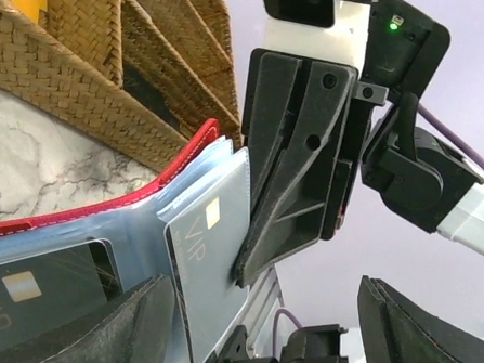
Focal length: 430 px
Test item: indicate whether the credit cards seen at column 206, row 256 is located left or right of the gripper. left
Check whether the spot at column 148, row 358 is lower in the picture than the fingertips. yes
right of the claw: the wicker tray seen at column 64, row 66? no
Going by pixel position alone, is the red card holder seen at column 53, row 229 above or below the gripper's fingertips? above
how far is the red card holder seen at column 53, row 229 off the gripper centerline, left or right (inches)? left by 2.6 inches
